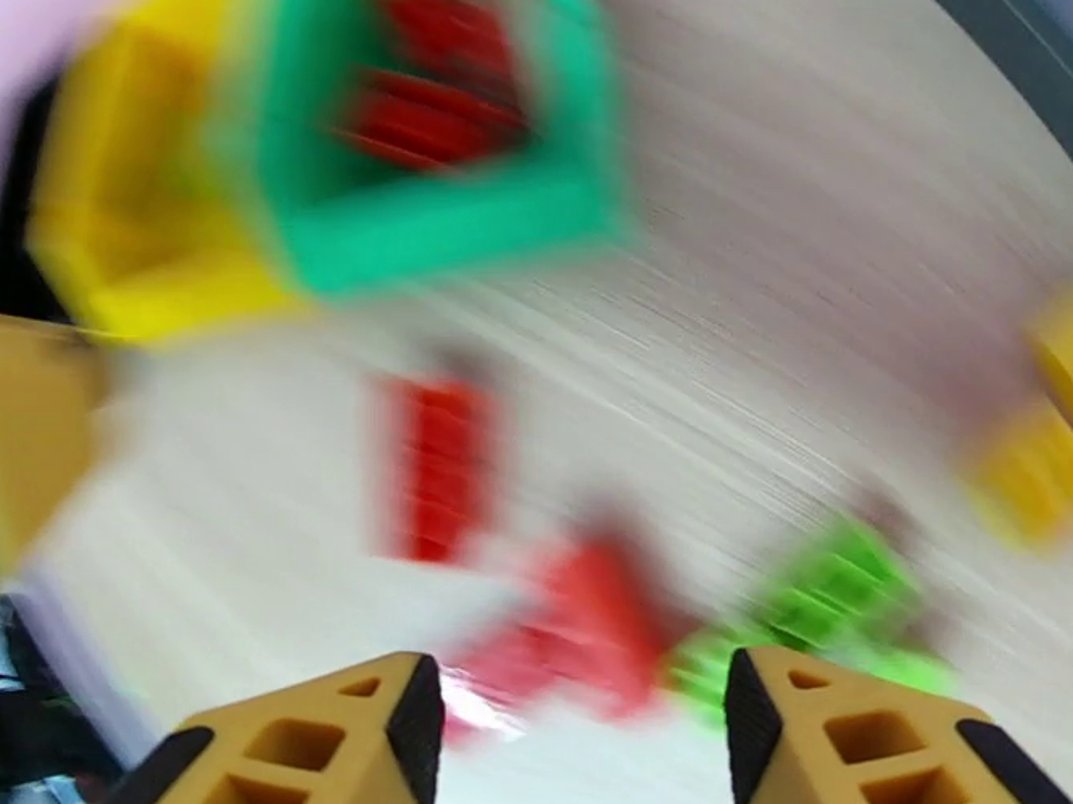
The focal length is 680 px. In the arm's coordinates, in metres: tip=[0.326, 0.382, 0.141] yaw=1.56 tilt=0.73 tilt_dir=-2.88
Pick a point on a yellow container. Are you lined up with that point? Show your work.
Yellow container: at (152, 258)
Where the gripper would land if it went straight down: (675, 576)
Error right in the picture ≈ -0.242 m
Error up in the picture ≈ 0.133 m
Picture right, in the arm's axes = (cos(yaw), sin(yaw)) = (cos(1.56), sin(1.56)) = (0.011, 1.000)
Picture up, in the arm's axes = (-sin(yaw), cos(yaw)) = (-1.000, 0.011)
Move = error right × picture right + error up × picture up = -0.242 × (0.011, 1.000) + 0.133 × (-1.000, 0.011) = (-0.136, -0.241) m
Goal = tip + move = (0.326, 0.382) + (-0.136, -0.241) = (0.190, 0.141) m
Distance to move = √((-0.136)² + (-0.241)²) = 0.277 m
Lined up (within 0.02 m)? 0.277 ≥ 0.02, so no
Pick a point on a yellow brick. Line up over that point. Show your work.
Yellow brick: at (1033, 479)
Where the gripper would land if it went straight down: (675, 576)
Error right in the picture ≈ 0.114 m
Error up in the picture ≈ 0.024 m
Picture right, in the arm's axes = (cos(yaw), sin(yaw)) = (cos(1.56), sin(1.56)) = (0.011, 1.000)
Picture up, in the arm's axes = (-sin(yaw), cos(yaw)) = (-1.000, 0.011)
Move = error right × picture right + error up × picture up = 0.114 × (0.011, 1.000) + 0.024 × (-1.000, 0.011) = (-0.023, 0.114) m
Goal = tip + move = (0.326, 0.382) + (-0.023, 0.114) = (0.303, 0.496) m
Distance to move = √((-0.023)² + 0.114²) = 0.116 m
Lined up already (within 0.02 m)? 0.116 ≥ 0.02, so no
